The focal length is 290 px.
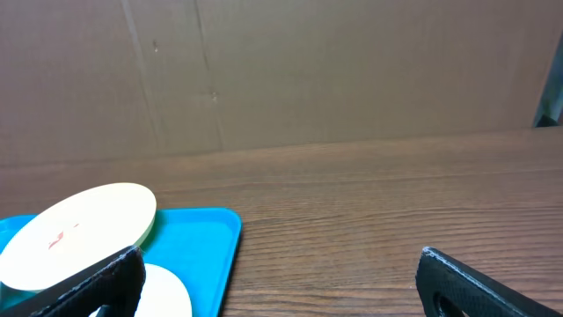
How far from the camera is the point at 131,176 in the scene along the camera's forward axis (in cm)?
57.6

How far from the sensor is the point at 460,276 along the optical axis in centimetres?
7.3

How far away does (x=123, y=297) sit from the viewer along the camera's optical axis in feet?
0.275

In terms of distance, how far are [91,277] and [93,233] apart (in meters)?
0.399

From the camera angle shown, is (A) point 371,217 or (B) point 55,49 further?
(B) point 55,49

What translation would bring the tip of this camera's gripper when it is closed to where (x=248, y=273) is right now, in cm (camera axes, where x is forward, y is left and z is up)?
(22.9, 3.4, -9.7)

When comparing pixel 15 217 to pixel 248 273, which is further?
pixel 15 217

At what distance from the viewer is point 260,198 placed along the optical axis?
17.96 inches

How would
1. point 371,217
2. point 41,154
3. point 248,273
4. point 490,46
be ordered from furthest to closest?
1. point 41,154
2. point 490,46
3. point 371,217
4. point 248,273

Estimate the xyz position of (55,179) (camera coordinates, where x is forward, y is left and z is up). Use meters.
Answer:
(0.599, 0.473, -0.046)

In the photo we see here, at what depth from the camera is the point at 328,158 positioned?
1.825 ft

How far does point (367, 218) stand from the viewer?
1.267ft

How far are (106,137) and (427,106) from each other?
709mm

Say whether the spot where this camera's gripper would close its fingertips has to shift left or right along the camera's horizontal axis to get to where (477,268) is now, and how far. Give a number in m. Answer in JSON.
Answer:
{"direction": "right", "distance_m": 0.209}

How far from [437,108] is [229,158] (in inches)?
17.51

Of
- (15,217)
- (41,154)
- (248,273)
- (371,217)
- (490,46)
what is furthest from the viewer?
(41,154)

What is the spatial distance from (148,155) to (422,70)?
0.618 m

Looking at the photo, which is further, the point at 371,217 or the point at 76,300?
the point at 371,217

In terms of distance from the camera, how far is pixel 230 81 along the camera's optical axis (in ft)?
1.920

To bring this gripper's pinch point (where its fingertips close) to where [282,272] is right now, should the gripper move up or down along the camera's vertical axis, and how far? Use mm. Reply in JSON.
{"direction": "down", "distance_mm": 95}

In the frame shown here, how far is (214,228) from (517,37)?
24.78 inches

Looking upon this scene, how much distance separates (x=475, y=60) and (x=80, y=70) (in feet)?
2.605

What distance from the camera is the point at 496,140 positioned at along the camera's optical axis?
0.552 m

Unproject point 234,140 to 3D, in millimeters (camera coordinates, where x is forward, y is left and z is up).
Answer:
(640, 100, 38)

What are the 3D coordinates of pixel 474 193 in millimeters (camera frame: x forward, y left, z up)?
(411, -284, -52)

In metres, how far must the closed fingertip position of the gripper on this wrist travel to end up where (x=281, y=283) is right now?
0.235

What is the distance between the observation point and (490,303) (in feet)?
0.206
